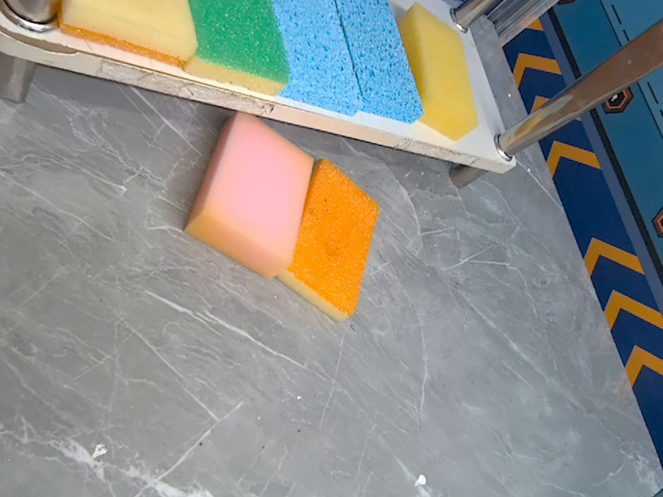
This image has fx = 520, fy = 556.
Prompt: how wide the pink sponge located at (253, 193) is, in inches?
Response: Around 3.0 in, I'd say.

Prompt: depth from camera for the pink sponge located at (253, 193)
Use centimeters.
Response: Estimated at 36.8 cm.

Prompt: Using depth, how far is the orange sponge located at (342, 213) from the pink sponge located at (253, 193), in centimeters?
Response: Around 9.4 cm.

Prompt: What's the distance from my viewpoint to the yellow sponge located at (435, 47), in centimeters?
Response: It's about 49.2 cm away.

